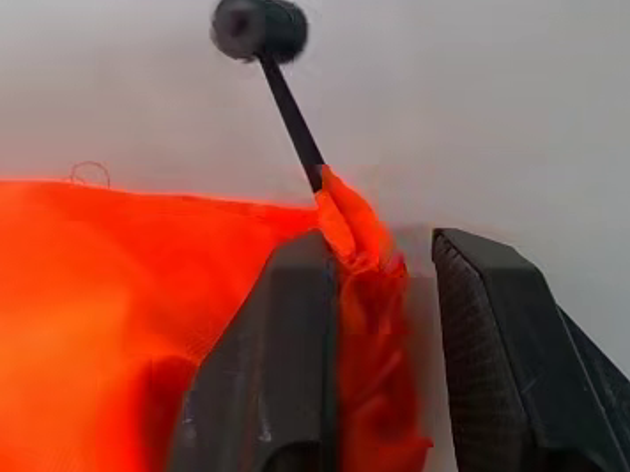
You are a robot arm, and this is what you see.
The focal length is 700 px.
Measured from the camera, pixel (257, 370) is 68 millimetres away.
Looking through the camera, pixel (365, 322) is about 84 millimetres away.
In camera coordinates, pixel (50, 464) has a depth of 81 millimetres.
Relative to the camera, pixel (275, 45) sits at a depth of 91 millimetres.
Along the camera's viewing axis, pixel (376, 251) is 87 millimetres out.
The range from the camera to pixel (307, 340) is 70 millimetres.
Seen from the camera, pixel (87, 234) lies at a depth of 94 millimetres.
